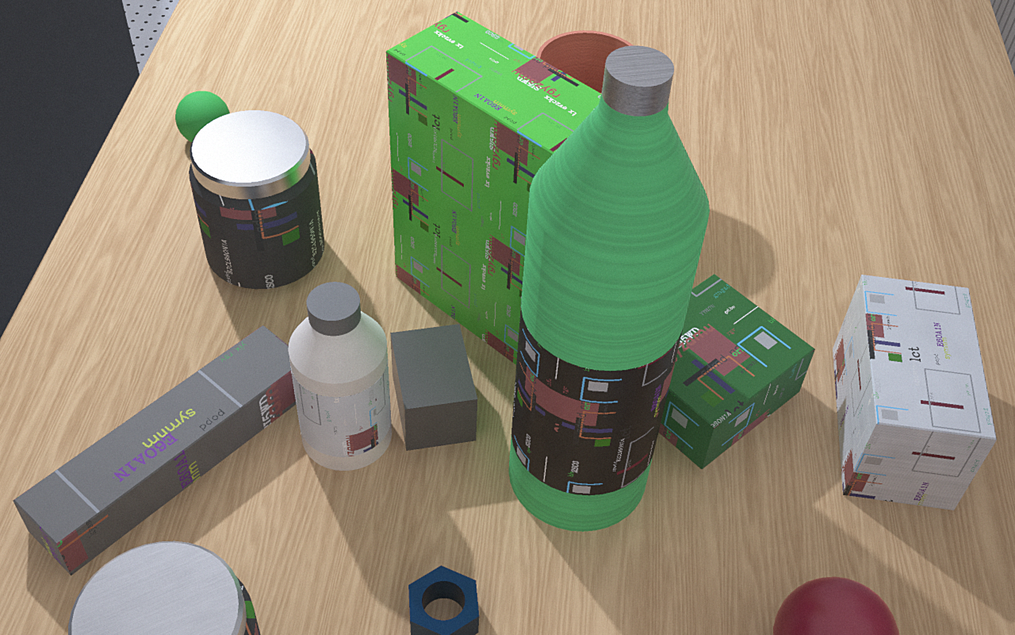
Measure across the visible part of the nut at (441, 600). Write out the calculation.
Real span ≈ 3.8 cm
Opposite edges: (409, 600), (477, 600)
Span in pixels = 477 − 409 = 68 px
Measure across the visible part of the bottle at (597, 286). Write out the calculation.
Real span ≈ 8.4 cm
Opposite edges: (522, 281), (690, 294)
Span in pixels = √((690 − 522)² + (294 − 281)²) = 169 px
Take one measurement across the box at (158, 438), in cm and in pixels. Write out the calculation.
Real span ≈ 5.4 cm
Opposite edges: (139, 411), (190, 484)
Span in pixels = √((190 − 139)² + (484 − 411)²) = 89 px
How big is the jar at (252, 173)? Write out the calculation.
Real span ≈ 12.4 cm
Opposite edges: (244, 111), (269, 288)
Span in pixels = √((269 − 244)² + (288 − 111)²) = 179 px
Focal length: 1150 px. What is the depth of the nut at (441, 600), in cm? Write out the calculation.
Depth = focal length × real span ÷ span in pixels = 1150 × 3.8 ÷ 68 = 64.3 cm
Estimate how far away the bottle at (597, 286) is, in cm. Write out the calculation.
Depth = focal length × real span ÷ span in pixels = 1150 × 8.4 ÷ 169 = 57.2 cm
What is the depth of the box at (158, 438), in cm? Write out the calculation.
Depth = focal length × real span ÷ span in pixels = 1150 × 5.4 ÷ 89 = 69.8 cm
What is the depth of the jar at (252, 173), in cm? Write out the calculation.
Depth = focal length × real span ÷ span in pixels = 1150 × 12.4 ÷ 179 = 79.7 cm
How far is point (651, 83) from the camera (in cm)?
49.3
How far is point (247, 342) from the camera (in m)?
0.75
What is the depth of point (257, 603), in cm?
66.2
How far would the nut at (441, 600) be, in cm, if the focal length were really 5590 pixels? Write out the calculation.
Depth = focal length × real span ÷ span in pixels = 5590 × 3.8 ÷ 68 = 312.4 cm
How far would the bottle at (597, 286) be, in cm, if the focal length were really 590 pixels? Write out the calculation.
Depth = focal length × real span ÷ span in pixels = 590 × 8.4 ÷ 169 = 29.3 cm
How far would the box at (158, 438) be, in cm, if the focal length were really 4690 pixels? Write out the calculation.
Depth = focal length × real span ÷ span in pixels = 4690 × 5.4 ÷ 89 = 284.6 cm
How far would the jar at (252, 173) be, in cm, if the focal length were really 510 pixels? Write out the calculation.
Depth = focal length × real span ÷ span in pixels = 510 × 12.4 ÷ 179 = 35.3 cm
